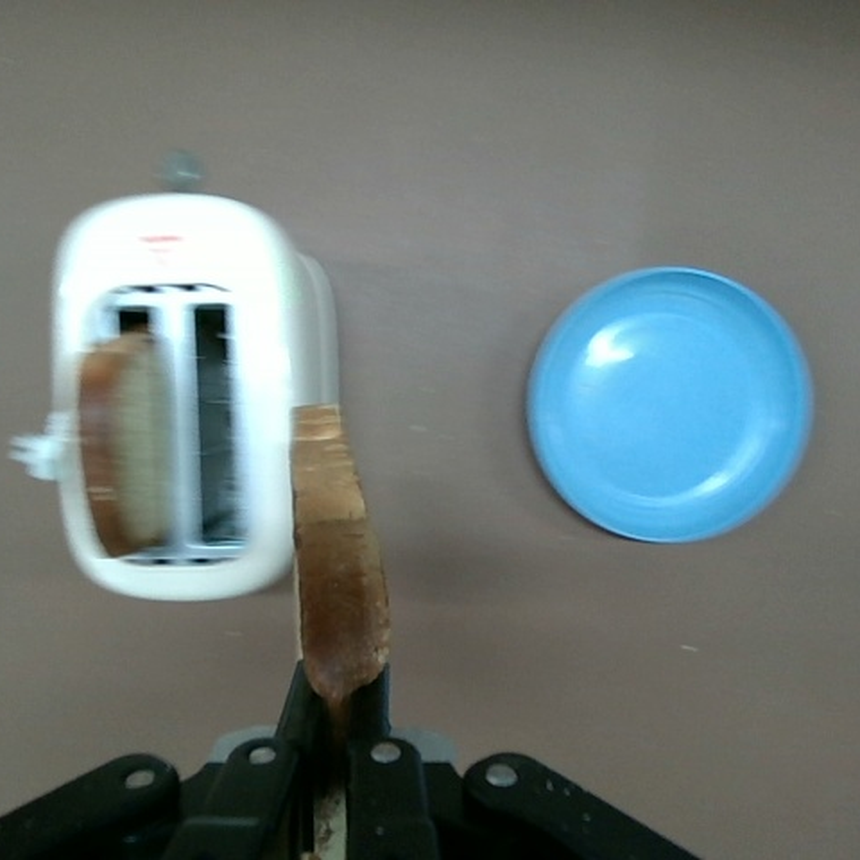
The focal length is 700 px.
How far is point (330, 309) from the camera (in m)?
0.522
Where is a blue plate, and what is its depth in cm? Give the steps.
Location: (669, 404)
Opposite edges: (527, 404), (814, 404)
Apparent span = 814 − 527 = 287 px
True span ≈ 20.6 cm
Distance from the camera = focal length × true span ÷ apparent span = 700 × 20.6 ÷ 287 = 50.2 cm
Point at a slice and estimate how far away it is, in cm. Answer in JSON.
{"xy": [339, 570], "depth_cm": 14.0}
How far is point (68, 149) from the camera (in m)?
0.520
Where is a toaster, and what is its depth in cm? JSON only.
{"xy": [183, 418], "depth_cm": 37.5}
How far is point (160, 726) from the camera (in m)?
0.548
